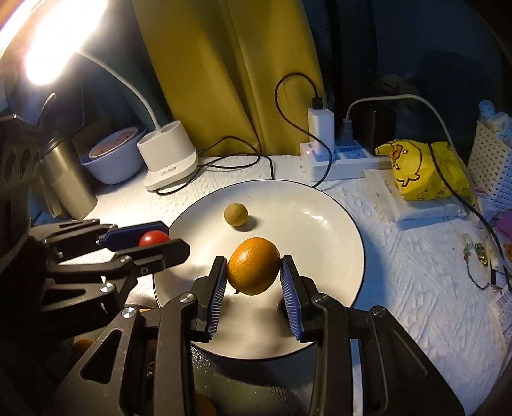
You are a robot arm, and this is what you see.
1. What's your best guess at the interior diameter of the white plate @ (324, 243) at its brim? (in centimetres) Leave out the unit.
16.3
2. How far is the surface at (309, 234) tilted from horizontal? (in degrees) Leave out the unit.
17
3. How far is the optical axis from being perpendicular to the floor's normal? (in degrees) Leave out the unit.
41
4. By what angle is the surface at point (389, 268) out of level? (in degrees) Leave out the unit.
0
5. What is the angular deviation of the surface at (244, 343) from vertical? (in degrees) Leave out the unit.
46
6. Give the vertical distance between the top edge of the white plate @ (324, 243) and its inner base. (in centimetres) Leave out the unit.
2.4
